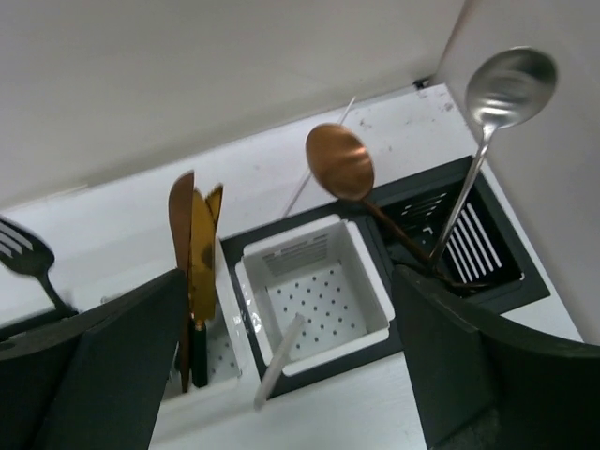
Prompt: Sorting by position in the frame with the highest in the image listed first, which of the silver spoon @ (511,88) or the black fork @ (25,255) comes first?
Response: the silver spoon

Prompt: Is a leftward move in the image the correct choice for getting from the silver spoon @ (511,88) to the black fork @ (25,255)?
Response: yes

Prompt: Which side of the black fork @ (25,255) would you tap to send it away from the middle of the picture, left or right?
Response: right

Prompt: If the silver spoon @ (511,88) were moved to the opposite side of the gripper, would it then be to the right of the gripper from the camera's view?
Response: no

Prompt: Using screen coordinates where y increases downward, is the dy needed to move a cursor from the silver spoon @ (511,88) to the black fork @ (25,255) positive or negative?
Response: positive

